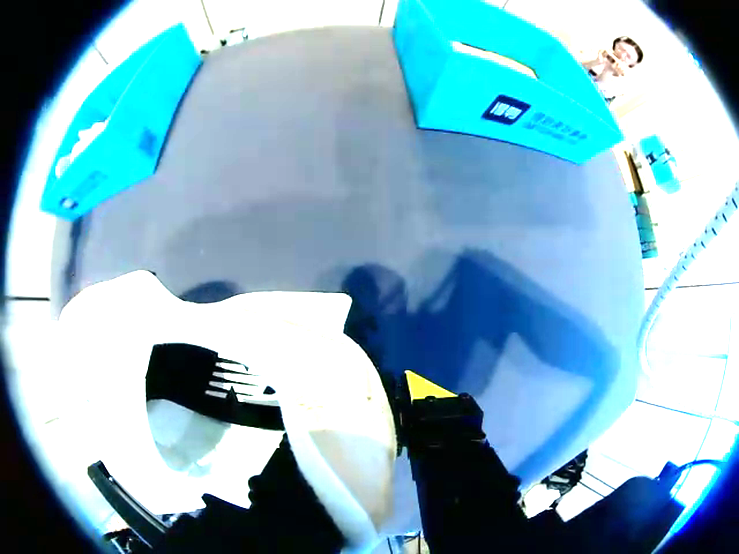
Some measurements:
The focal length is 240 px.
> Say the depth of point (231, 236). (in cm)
23.7
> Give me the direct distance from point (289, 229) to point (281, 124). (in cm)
15.6
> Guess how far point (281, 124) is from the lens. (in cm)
25.1
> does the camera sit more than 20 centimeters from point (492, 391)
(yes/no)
Yes
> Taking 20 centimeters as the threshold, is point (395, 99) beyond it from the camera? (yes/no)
Yes
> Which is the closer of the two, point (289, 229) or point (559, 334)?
point (289, 229)
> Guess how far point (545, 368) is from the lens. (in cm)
29.9
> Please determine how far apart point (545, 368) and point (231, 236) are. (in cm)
46.8
